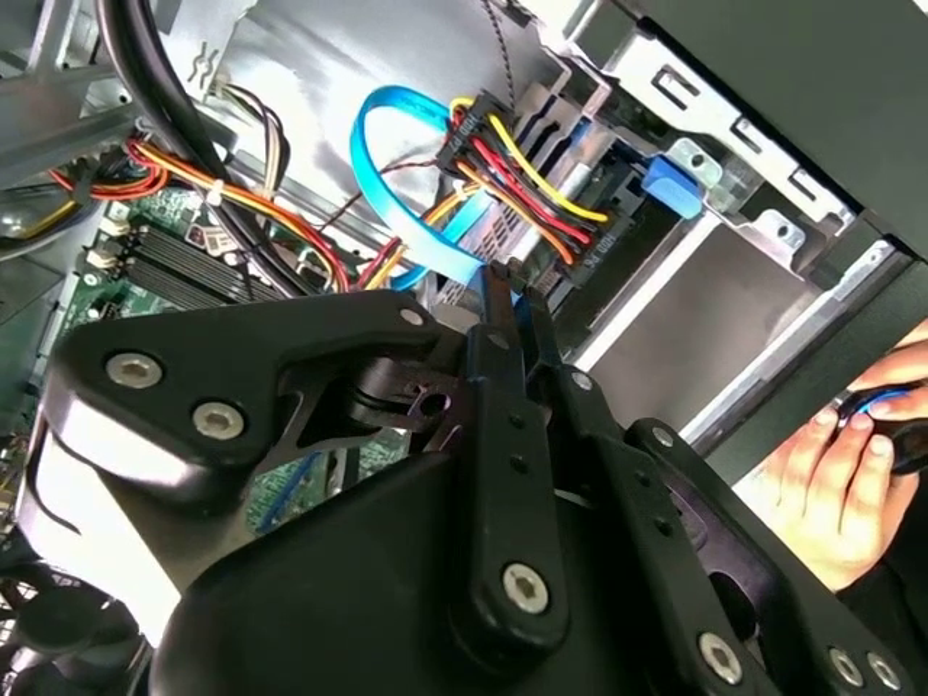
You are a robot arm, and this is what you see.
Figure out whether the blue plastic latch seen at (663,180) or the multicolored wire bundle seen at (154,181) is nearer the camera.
That's the blue plastic latch.
